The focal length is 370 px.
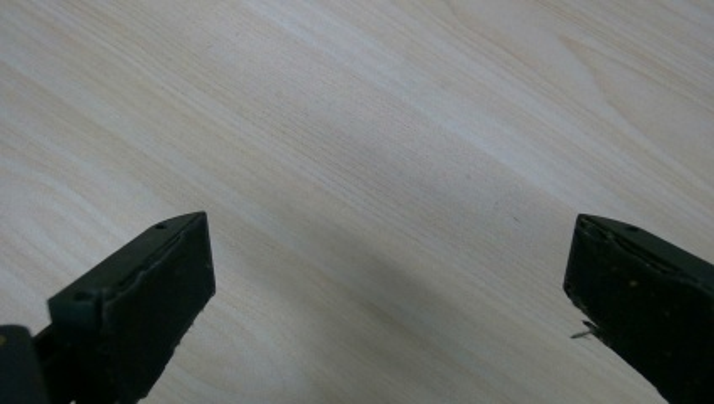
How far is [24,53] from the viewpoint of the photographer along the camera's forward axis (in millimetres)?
160

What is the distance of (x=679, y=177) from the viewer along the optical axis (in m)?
0.16

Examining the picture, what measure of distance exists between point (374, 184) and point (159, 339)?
0.338 feet

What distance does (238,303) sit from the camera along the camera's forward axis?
5.76 inches

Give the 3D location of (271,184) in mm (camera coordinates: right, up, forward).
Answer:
(-36, 7, 154)

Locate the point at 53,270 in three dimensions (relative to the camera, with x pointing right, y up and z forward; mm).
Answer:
(-122, -28, 146)

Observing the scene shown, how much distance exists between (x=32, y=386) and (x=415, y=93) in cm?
15.3

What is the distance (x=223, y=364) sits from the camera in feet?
0.47

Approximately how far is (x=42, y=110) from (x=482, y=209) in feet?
0.63

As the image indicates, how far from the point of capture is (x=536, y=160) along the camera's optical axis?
16.0 centimetres

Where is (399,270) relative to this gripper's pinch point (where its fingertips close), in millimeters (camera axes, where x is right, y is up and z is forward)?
(9, -22, 38)

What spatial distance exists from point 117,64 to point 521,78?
181 millimetres

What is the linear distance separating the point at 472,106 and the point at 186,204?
13.0 cm

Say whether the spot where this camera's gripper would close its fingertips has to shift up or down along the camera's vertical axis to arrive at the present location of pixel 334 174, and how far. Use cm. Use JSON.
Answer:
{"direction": "up", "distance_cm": 1.8}

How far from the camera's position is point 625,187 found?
0.526 feet

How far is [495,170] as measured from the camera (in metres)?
0.16

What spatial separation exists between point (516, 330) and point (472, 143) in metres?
0.08

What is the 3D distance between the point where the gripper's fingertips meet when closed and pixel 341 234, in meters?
0.04

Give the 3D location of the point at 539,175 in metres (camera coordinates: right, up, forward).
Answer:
(0.080, 0.011, 0.159)

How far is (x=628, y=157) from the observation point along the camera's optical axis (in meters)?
0.16

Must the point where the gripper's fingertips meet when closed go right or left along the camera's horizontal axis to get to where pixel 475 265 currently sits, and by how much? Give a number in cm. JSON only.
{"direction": "right", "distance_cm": 4.1}

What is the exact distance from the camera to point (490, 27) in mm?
170
